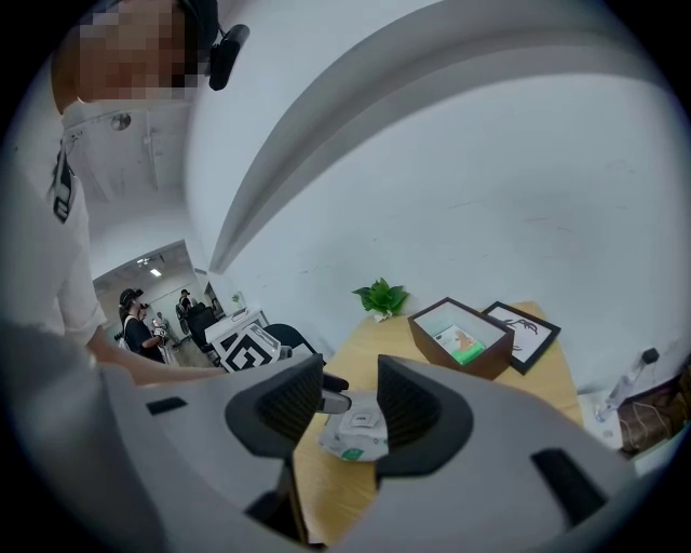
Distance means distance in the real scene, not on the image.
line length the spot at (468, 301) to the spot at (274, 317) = 1.465m
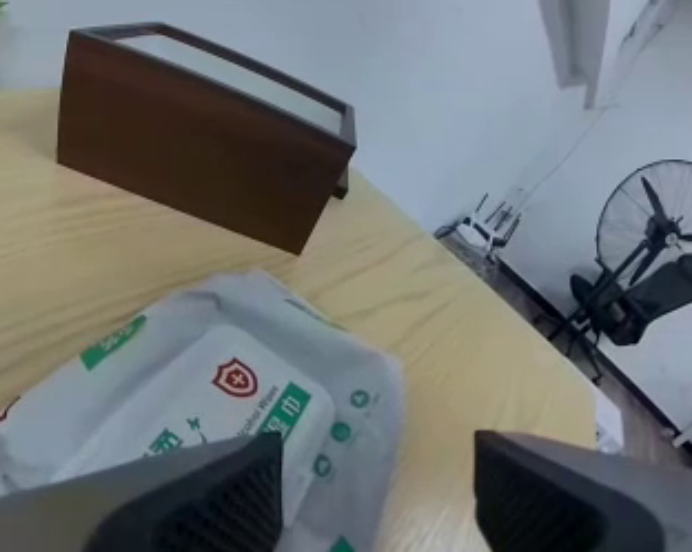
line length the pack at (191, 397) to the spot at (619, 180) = 2.942m
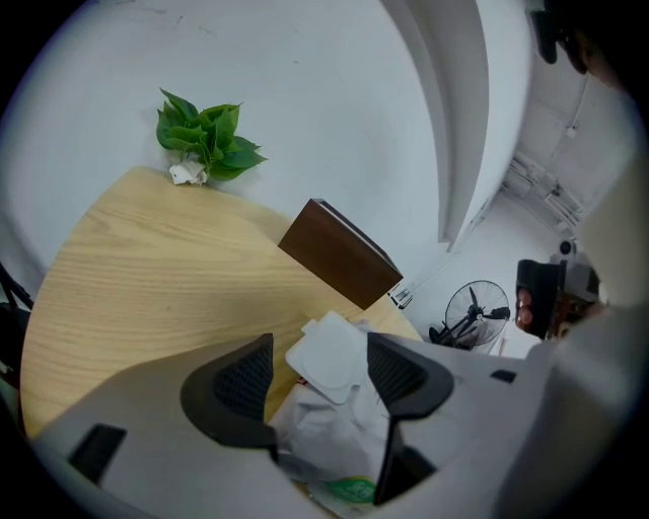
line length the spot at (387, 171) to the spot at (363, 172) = 0.122m
